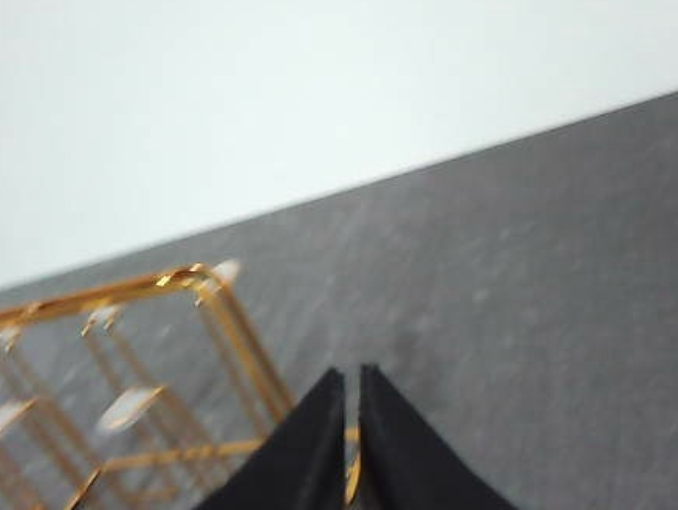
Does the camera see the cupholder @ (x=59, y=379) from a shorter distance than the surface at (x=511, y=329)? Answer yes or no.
No

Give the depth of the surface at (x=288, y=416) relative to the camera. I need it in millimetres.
103mm

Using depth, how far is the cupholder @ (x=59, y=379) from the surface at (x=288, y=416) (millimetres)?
661mm

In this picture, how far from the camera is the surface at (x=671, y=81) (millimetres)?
662mm

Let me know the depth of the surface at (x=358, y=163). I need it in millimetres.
787mm

